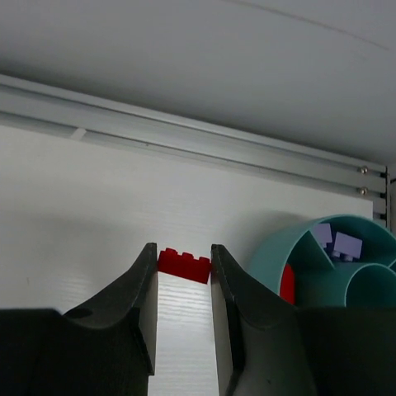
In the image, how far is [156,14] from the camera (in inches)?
9.59

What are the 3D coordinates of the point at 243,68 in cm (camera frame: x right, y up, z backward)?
(4.1, 11.8, -29.5)

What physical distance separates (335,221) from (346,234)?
0.103ft

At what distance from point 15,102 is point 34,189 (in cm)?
9.7

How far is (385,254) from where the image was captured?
317 millimetres

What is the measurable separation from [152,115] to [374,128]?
0.853 feet

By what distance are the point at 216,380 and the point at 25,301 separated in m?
0.20

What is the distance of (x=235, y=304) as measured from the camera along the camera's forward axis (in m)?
0.08

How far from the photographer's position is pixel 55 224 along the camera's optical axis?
12.21 inches

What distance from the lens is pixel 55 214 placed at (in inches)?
12.27

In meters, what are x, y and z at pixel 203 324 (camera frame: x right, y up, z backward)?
(0.006, -0.131, -0.333)

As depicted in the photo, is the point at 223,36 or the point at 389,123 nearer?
the point at 223,36

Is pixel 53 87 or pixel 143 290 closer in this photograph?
pixel 143 290

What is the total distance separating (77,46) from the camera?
28.5 cm

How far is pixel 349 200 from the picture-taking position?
0.41m

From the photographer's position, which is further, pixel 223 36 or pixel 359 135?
pixel 359 135

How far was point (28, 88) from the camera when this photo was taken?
331mm
